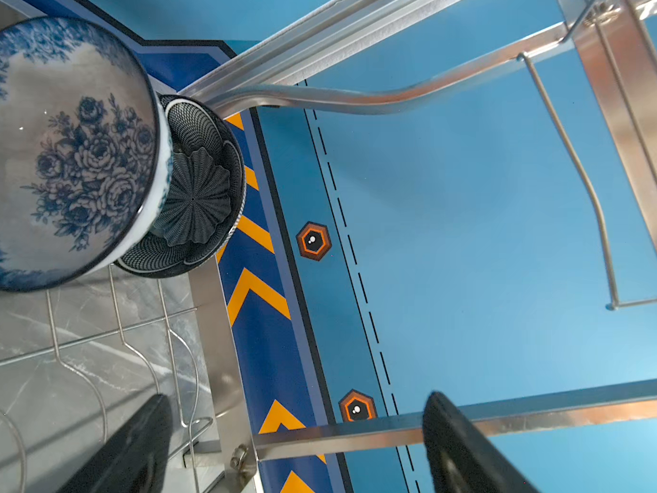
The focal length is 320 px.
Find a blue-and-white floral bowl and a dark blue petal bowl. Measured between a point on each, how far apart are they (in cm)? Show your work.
Blue-and-white floral bowl: pixel (38, 151), depth ≈ 18.2 cm
Dark blue petal bowl: pixel (197, 190), depth ≈ 25.5 cm
Offset in the image plane ≈ 6.8 cm
Depth offset = 25.5 − 18.2 = 7.3 cm
Straight-line distance = √(offset in the image plane² + depth offset²) = √(6.8² + 7.3²) = 10.0 cm
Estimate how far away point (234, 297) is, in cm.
44.7
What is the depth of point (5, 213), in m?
0.167
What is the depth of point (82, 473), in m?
0.066
